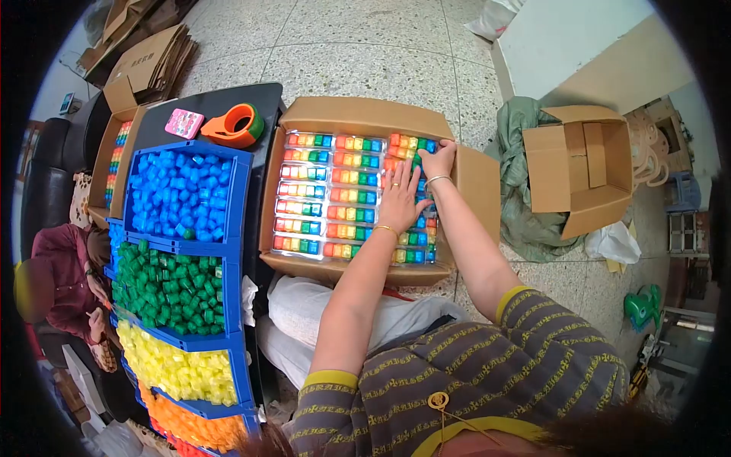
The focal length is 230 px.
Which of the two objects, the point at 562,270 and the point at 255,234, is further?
the point at 562,270

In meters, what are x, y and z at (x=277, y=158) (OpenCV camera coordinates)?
(-0.218, -0.165, 0.494)

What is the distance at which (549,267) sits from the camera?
93.6 cm

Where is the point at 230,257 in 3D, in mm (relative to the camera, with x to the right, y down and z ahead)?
(-275, 55, 394)

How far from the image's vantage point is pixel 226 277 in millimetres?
392

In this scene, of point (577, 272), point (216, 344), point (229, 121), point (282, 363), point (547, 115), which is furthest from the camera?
point (577, 272)

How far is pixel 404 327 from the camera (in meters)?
0.451

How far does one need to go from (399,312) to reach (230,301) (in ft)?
1.158

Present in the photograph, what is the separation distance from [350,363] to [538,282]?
110.5cm

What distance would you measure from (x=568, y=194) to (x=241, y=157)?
94.6 centimetres

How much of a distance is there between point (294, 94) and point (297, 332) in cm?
96.5

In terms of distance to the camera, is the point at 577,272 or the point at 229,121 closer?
the point at 229,121

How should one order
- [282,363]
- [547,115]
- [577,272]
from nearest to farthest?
[282,363] < [547,115] < [577,272]

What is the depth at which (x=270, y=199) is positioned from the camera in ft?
1.633

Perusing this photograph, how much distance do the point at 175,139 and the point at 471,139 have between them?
113.4 cm

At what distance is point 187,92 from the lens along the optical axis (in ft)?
2.600

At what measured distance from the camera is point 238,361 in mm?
391

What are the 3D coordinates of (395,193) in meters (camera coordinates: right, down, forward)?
(0.054, -0.080, 0.518)

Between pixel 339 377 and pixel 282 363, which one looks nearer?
pixel 339 377

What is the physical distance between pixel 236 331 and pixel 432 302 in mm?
432

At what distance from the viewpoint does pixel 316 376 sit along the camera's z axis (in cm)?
23.5

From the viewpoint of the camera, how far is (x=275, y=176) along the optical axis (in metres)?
0.499

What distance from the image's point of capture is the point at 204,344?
0.346m
